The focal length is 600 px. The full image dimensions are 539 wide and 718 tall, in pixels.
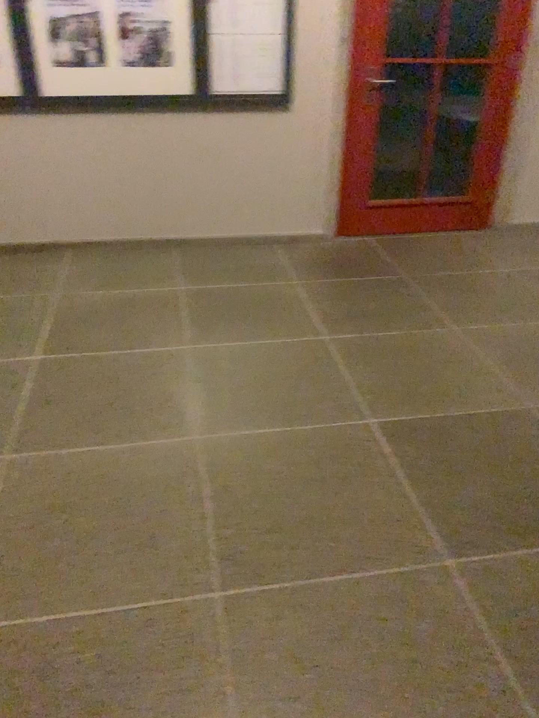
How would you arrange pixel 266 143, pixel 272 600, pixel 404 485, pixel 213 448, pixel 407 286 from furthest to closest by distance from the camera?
pixel 266 143
pixel 407 286
pixel 213 448
pixel 404 485
pixel 272 600

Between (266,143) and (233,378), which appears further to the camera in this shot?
(266,143)

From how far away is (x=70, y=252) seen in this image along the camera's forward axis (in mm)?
3789

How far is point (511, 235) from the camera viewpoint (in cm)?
425

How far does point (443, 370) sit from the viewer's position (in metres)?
2.66

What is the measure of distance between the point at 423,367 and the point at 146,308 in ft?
4.75

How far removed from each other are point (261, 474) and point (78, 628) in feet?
2.48

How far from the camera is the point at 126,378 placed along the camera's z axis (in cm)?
255

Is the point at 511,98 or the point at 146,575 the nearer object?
the point at 146,575

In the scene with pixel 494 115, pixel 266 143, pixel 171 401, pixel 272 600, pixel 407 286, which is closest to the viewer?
pixel 272 600

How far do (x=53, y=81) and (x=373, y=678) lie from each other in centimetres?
335

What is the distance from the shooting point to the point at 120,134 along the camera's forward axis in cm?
358

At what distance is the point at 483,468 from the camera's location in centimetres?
209

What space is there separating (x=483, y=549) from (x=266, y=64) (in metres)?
2.95

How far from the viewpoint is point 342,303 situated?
3264 mm

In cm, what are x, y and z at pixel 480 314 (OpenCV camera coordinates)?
(112, -20, 317)

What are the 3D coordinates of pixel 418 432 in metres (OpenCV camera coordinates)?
(0.57, 0.31, 2.27)

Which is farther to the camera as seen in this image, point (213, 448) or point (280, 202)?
point (280, 202)

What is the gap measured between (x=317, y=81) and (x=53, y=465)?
2764 millimetres

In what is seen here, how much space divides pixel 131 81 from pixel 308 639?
3.11 metres

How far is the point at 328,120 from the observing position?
3740mm

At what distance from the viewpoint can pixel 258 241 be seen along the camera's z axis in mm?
4012

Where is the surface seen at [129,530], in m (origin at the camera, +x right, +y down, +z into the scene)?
(-0.42, 0.54, 1.81)
